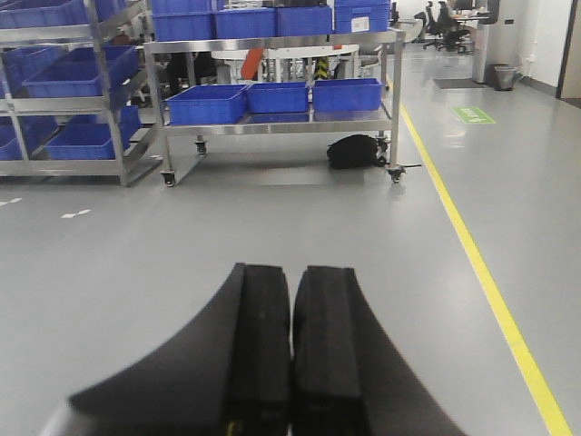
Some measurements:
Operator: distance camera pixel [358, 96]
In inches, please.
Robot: Approx. 112.8 in.
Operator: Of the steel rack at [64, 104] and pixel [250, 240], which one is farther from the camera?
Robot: The steel rack at [64, 104].
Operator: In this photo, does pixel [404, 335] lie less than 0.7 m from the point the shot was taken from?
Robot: No.
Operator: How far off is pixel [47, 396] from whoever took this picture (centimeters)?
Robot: Approx. 128.6 cm.
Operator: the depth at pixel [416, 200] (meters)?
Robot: Approx. 2.449 m.
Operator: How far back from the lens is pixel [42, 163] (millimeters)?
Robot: Approx. 2798 mm.
